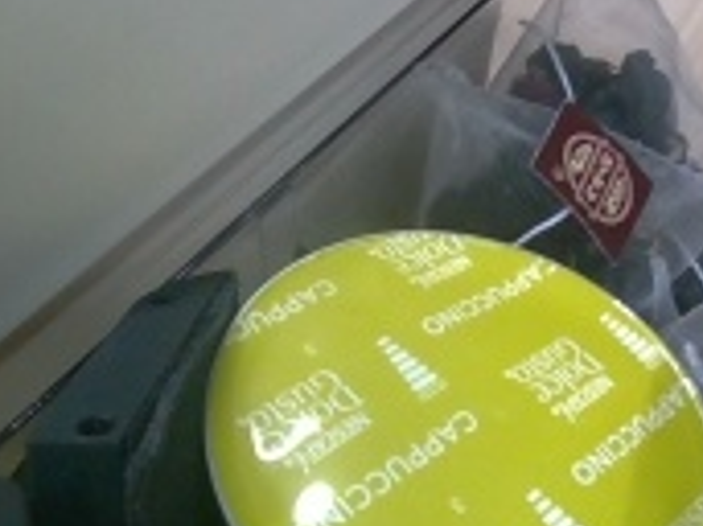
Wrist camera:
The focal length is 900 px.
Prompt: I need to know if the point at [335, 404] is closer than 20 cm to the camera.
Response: yes

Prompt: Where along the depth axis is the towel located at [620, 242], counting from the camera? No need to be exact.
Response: I don't see the towel anywhere in the frame.

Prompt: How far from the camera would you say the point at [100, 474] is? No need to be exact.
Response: about 7 cm

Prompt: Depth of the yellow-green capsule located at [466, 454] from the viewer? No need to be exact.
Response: about 8 cm

